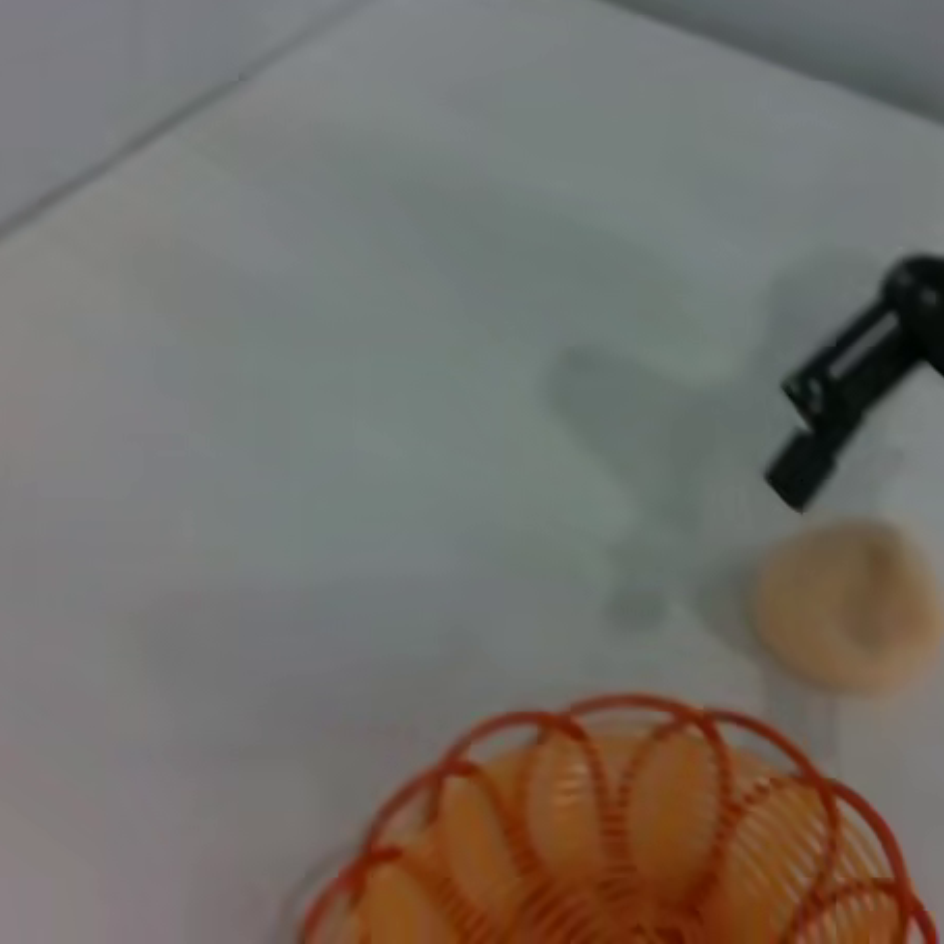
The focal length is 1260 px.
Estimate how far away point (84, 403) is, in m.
0.432
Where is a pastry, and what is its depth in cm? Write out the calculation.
Location: (847, 604)
Edge pixels: (760, 641), (937, 582)
Span in pixels = √((937 − 760)² + (641 − 582)²) = 187 px
Real span ≈ 6.5 cm
Distance from the camera = focal length × real span / span in pixels = 1260 × 6.5 / 187 = 43.8 cm
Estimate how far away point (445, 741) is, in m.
0.364
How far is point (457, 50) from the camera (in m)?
0.705
